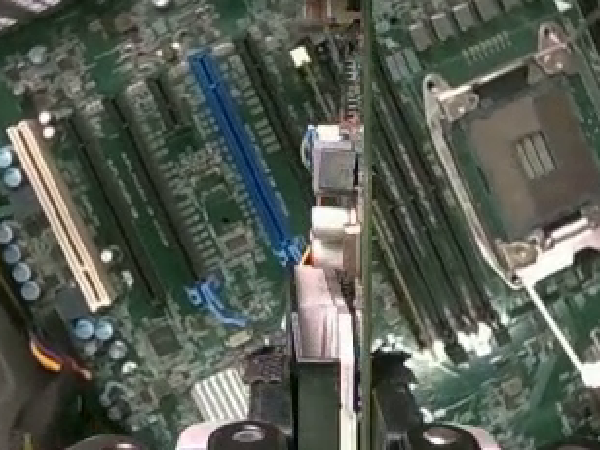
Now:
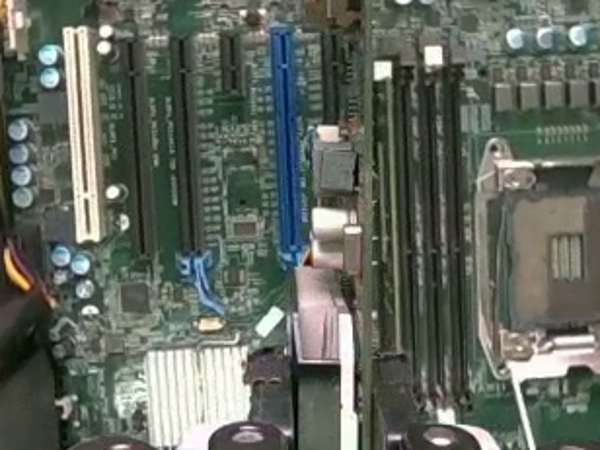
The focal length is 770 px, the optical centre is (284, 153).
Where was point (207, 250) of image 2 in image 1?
[210, 274]
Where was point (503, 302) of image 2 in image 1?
[493, 219]
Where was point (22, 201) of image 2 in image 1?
[31, 294]
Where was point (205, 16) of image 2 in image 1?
[128, 69]
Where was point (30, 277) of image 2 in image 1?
[58, 358]
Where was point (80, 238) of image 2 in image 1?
[94, 307]
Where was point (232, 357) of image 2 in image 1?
hidden
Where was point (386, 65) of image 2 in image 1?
[300, 50]
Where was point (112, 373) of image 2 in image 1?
[170, 415]
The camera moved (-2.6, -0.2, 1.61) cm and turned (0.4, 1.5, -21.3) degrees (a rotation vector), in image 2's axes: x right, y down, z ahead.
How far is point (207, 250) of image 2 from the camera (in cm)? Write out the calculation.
In image 1: (210, 274)
Lens distortion: small
Corrected for the turn = (210, 274) rotated by (-0.4, -1.5, 21.3) degrees = (150, 241)
Shift in x = 150 − 207 = -57 px
Pixels from centre = 150 − 284 = -134 px
Depth = (focal length × move right − pixels from centre × move ahead) / shift = (770 × (-2.6) − (-134) × 1.61) / (-57) = (-2002 − (-215.74)) / (-57) = -1786.26 / (-57) = 31.3 cm
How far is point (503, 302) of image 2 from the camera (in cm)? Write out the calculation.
In image 1: (493, 219)
Lens distortion: small
Corrected for the turn = (493, 219) rotated by (-0.4, -1.5, 21.3) degrees = (433, 291)
Shift in x = 433 − 503 = -70 px
Pixels from centre = 433 − 284 = 149 px
Depth = (focal length × move right − pixels from centre × move ahead) / shift = (770 × (-2.6) − 149 × 1.61) / (-70) = (-2002 − 239.89) / (-70) = -2241.89 / (-70) = 32.0 cm
